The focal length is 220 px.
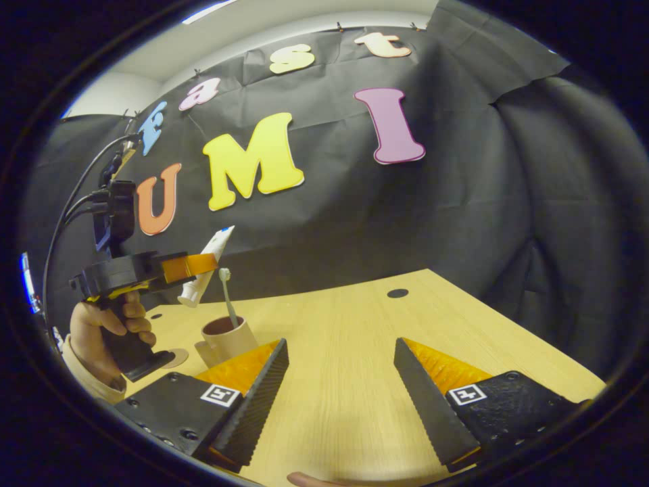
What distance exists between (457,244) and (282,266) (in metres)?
0.535

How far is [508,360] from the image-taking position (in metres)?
0.160

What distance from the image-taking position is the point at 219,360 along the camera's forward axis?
0.803 feet

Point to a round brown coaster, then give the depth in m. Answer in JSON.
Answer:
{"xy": [178, 356], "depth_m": 0.323}

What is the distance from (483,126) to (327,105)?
51.8 centimetres

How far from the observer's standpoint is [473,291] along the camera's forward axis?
553mm

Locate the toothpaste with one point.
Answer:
(194, 291)

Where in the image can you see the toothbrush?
(226, 297)

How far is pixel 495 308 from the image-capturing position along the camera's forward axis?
0.531m

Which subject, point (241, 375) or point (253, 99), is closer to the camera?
point (241, 375)

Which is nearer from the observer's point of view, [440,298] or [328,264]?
[440,298]

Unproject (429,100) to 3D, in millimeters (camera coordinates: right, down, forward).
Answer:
(323, -532, 495)

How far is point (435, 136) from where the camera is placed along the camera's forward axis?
20.32 inches

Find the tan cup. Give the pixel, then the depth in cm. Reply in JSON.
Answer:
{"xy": [227, 338], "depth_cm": 25.0}

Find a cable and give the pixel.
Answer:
[70, 210]

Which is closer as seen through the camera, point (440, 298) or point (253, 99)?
point (440, 298)

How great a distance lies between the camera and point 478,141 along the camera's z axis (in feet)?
1.560

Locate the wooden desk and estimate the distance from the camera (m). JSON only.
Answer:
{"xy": [347, 352], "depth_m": 0.306}

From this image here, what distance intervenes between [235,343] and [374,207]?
0.508m

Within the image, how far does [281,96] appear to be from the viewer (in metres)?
0.615

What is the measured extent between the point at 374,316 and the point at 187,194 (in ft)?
2.516

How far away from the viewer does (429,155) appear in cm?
53.2

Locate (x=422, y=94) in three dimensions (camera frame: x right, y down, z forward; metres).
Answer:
(0.301, -0.560, 0.495)
